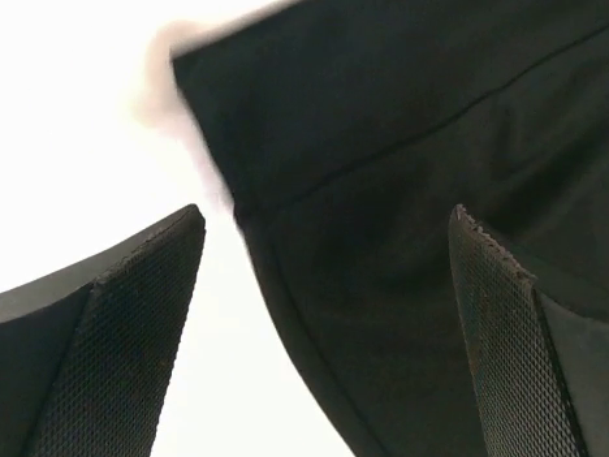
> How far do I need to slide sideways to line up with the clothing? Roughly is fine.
97 mm right
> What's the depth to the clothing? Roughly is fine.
233 mm
